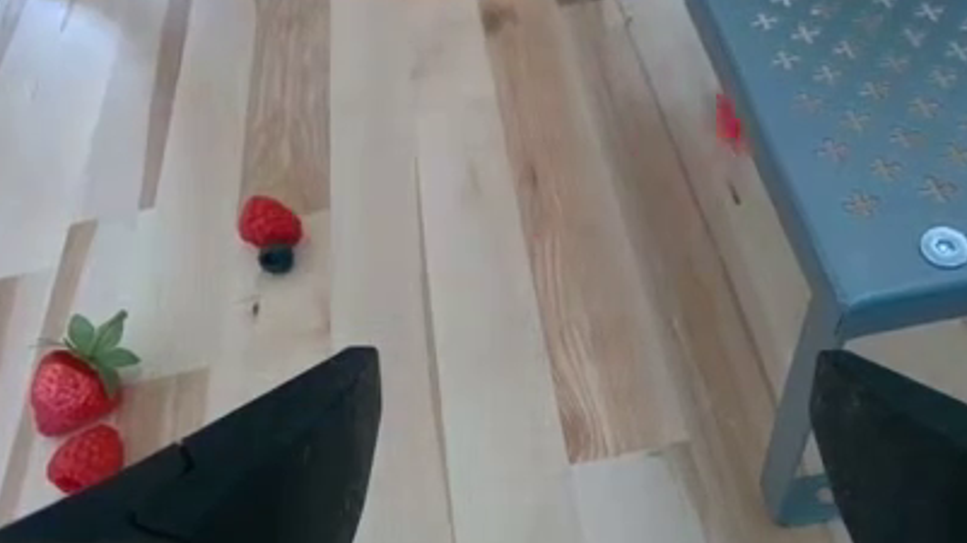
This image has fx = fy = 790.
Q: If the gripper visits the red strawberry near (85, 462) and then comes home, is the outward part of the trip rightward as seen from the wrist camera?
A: no
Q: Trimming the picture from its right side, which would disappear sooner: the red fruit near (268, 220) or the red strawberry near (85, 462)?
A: the red fruit
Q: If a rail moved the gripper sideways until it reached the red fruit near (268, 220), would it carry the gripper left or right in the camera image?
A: left
